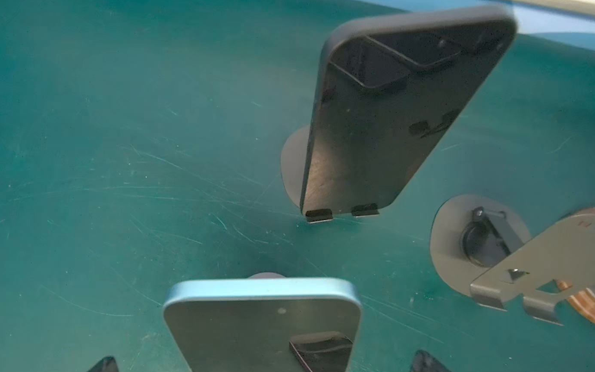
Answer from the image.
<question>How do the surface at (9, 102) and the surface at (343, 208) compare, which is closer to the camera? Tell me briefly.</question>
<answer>The surface at (343, 208), by the look of it.</answer>
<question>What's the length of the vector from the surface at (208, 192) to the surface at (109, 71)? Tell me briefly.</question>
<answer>Around 6.3 inches.</answer>
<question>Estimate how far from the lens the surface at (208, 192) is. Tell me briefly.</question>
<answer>Roughly 9.9 inches from the viewpoint.</answer>
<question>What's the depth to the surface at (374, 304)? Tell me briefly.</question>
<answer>Looks like 9.5 inches.</answer>
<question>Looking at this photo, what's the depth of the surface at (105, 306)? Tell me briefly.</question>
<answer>Roughly 8.6 inches from the viewpoint.</answer>
